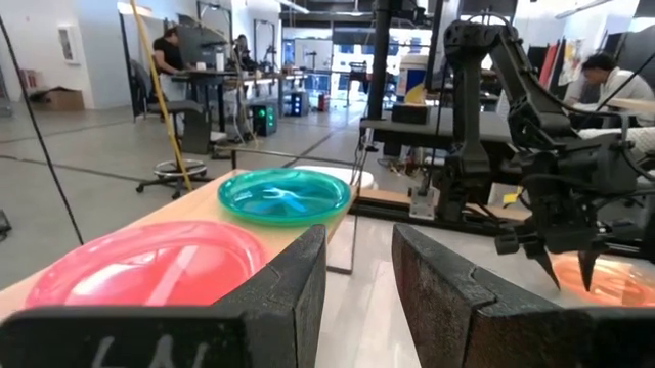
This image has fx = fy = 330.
hand move to the pink plate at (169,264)	5.5 inches left / 3.7 inches down / 5.2 inches forward
